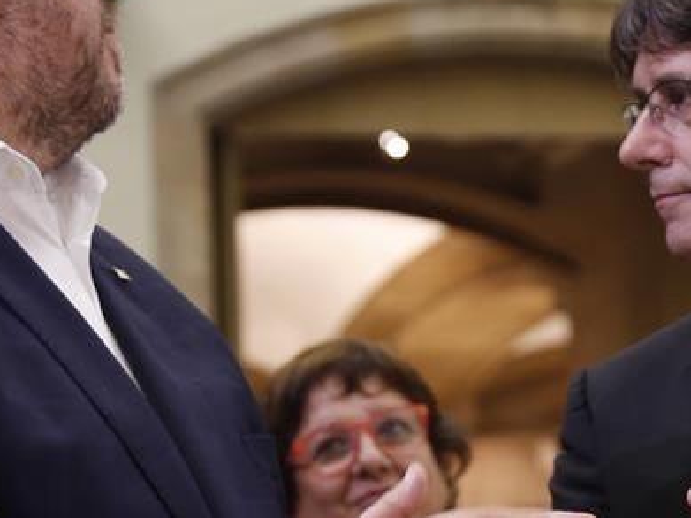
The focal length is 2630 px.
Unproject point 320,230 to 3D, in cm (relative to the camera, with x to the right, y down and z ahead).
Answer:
(-15, -17, 1627)

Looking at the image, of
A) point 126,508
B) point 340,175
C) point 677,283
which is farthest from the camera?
point 340,175

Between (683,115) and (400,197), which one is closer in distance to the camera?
(683,115)

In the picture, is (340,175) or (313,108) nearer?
(313,108)

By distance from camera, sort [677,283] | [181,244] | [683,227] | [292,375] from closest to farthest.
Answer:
[683,227], [292,375], [181,244], [677,283]

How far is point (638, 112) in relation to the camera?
2817 millimetres

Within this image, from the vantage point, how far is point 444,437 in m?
4.25

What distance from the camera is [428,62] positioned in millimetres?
9202

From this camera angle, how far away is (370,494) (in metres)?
3.89

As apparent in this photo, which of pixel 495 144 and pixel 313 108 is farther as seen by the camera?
pixel 495 144

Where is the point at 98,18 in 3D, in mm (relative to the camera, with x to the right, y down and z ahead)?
(-209, -203, 2234)

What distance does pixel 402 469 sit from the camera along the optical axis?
388 cm

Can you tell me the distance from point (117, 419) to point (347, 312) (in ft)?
49.1

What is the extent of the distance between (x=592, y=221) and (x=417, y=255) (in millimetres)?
4129

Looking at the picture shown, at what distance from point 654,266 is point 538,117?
1.85 metres

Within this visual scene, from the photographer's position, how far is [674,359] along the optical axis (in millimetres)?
2683

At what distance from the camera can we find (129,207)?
8595mm

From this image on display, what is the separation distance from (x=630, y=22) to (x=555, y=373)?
50.9ft

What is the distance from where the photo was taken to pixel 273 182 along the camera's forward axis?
1237 cm

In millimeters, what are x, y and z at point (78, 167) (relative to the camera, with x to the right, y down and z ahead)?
(-229, -79, 2266)

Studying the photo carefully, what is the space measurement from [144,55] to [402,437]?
4.90 meters

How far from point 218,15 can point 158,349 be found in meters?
6.60

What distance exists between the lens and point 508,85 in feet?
30.3
